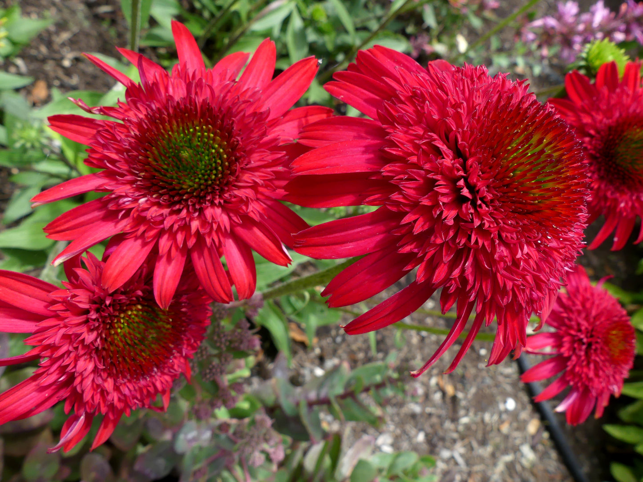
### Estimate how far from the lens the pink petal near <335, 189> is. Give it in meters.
around 0.136 meters

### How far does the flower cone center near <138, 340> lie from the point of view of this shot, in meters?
around 0.161 meters

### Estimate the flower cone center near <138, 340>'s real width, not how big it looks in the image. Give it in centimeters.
around 3.0 centimeters

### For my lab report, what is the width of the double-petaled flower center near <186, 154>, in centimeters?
around 3.5 centimeters

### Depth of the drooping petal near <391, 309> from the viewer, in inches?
around 5.4 inches

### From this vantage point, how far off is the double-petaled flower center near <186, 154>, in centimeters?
around 15.8 centimeters

